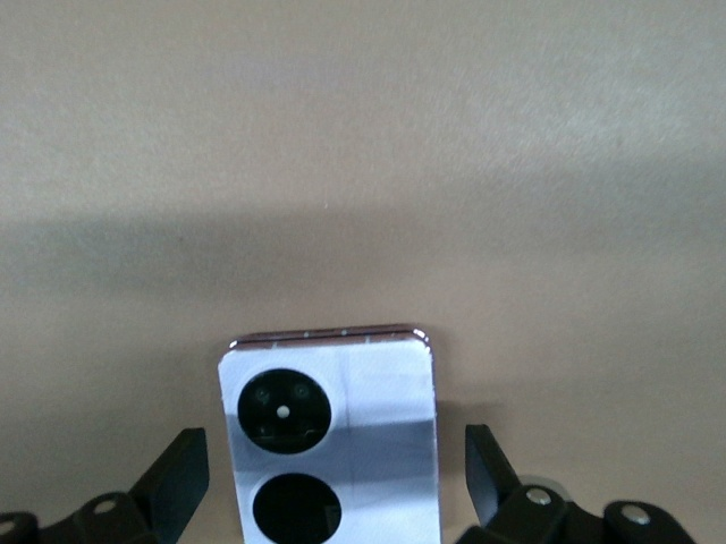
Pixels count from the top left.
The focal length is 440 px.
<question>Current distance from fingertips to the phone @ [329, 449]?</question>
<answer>roughly 1.6 cm</answer>
